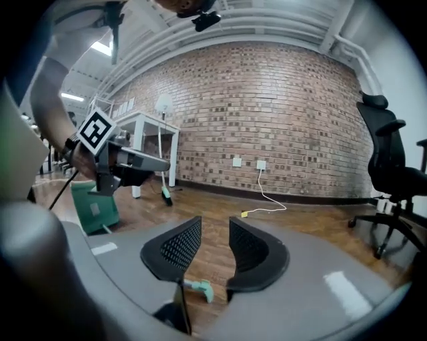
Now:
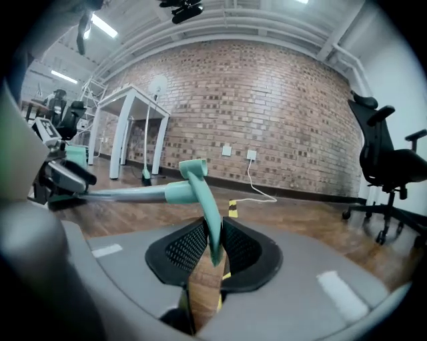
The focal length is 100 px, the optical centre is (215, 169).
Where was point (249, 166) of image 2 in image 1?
[260, 175]
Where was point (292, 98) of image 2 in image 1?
[299, 102]
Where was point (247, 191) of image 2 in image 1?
[259, 199]
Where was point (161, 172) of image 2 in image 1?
[177, 184]
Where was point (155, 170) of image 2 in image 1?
[171, 183]
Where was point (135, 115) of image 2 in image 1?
[147, 132]
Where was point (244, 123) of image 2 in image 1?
[252, 134]
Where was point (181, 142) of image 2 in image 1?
[193, 156]
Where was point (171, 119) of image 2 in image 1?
[181, 134]
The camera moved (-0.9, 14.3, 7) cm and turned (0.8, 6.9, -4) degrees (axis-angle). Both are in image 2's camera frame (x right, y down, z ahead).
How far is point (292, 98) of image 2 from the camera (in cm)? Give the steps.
In image 1: (299, 102)
Lens distortion: too large to triangulate
Estimated depth: about 88.2 cm
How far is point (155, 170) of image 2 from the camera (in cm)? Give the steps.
In image 1: (171, 183)
Lens distortion: too large to triangulate
Estimated depth: about 108.3 cm
